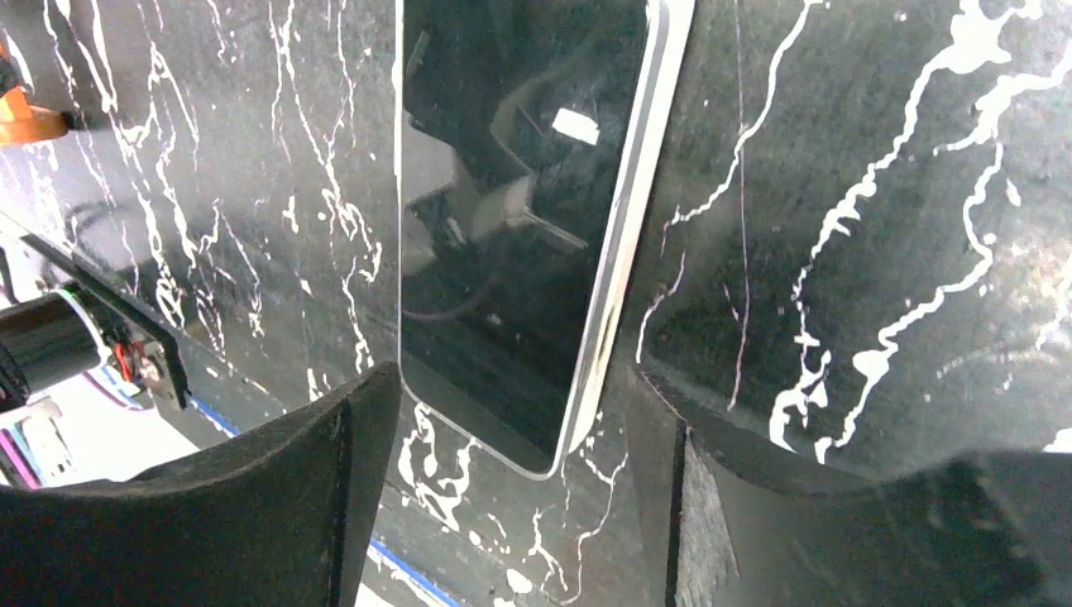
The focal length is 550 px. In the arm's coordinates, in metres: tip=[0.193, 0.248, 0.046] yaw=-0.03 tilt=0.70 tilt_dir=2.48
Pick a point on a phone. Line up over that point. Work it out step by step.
Phone: at (537, 79)
Spot straight below the gripper: (533, 353)
Gap right in the image ≈ 0.002 m
Gap up in the image ≈ 0.074 m
Image right, in the arm's axes = (cos(yaw), sin(yaw)) = (cos(-0.03), sin(-0.03)) = (1.000, -0.030)
Image up, in the arm's axes = (-sin(yaw), cos(yaw)) = (0.030, 1.000)
Move = gap right × image right + gap up × image up = 0.002 × (1.000, -0.030) + 0.074 × (0.030, 1.000) = (0.004, 0.074) m
New position = tip + move = (0.193, 0.248) + (0.004, 0.074) = (0.197, 0.322) m
Distance to move = √(0.004² + 0.074²) = 0.074 m
Lined up before moving (within 0.02 m)? 0.074 ≥ 0.02, so no
